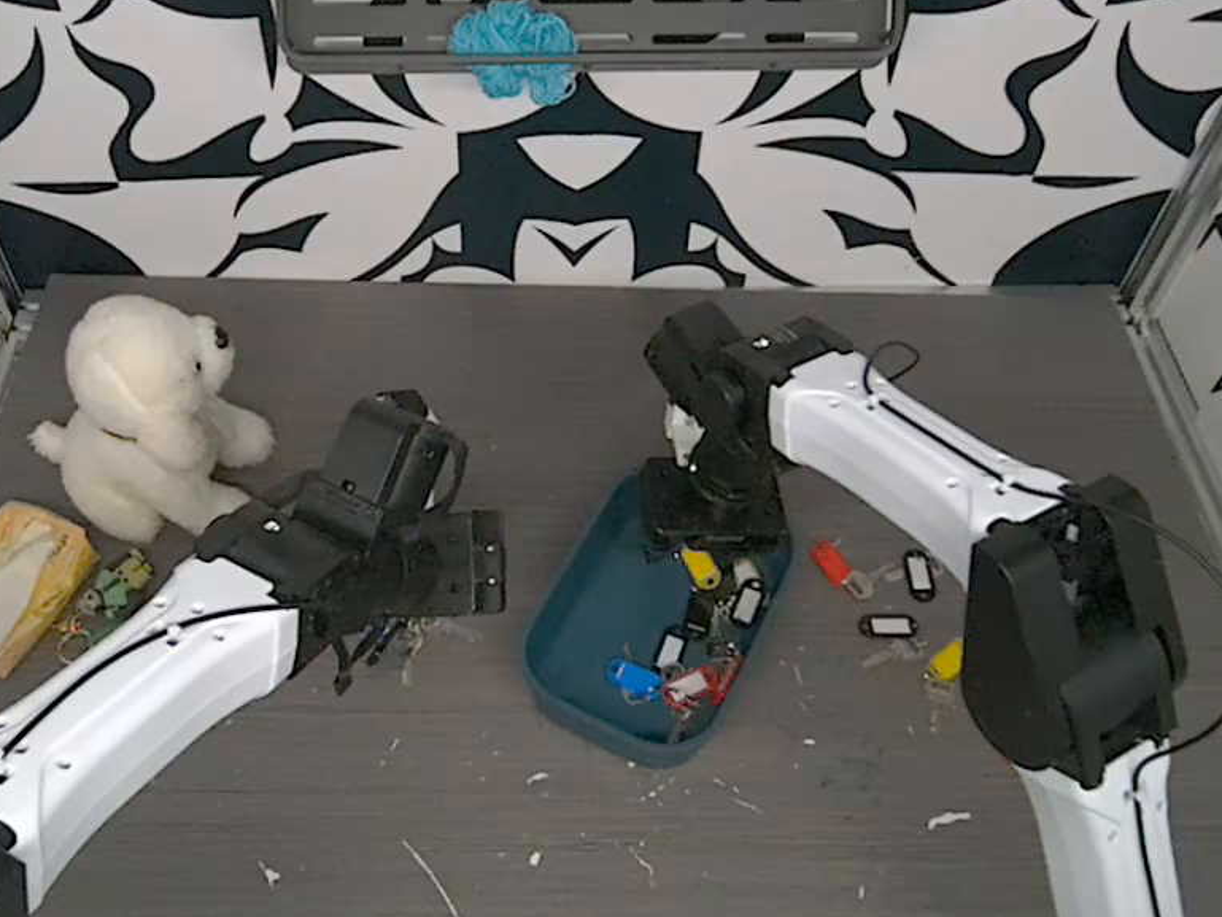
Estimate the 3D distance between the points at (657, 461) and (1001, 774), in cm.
36.0
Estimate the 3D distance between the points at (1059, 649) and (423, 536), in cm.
37.9
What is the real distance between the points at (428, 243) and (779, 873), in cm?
67.7
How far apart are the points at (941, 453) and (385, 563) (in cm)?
31.0
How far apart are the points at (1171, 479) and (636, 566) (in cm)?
51.7
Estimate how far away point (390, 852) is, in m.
0.873
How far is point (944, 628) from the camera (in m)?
0.992
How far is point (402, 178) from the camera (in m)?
1.156
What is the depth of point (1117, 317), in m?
1.240
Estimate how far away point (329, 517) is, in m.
0.658
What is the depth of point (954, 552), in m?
0.617
